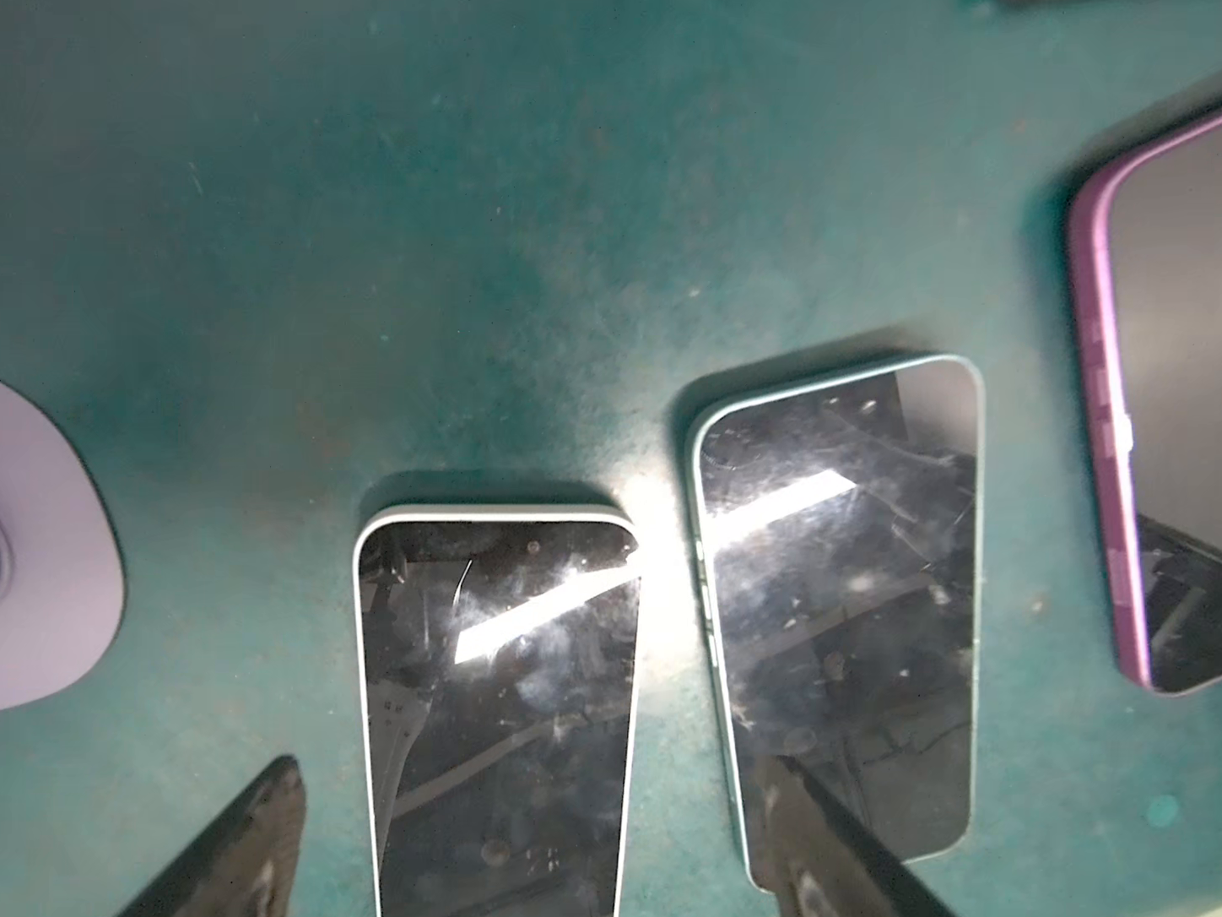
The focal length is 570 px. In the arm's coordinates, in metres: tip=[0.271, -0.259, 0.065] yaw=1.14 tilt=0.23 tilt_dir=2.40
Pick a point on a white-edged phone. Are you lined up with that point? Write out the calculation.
White-edged phone: at (491, 686)
Where the gripper would land: (507, 621)
Gap right in the image ~ -0.005 m
Gap up in the image ~ -0.018 m
Image right, in the arm's axes = (cos(yaw), sin(yaw)) = (cos(1.14), sin(1.14)) = (0.418, 0.909)
Image up, in the arm's axes = (-sin(yaw), cos(yaw)) = (-0.909, 0.418)
Move = gap right * image right + gap up * image up = -0.005 * (0.418, 0.909) + (-0.018) * (-0.909, 0.418) = (0.014, -0.012) m
New position = tip + move = (0.271, -0.259) + (0.014, -0.012) = (0.285, -0.271) m
Distance to move = sqrt(0.014**2 + (-0.012)**2) = 0.018 m
Lined up (within 0.02 m)? 0.018 < 0.02, so yes
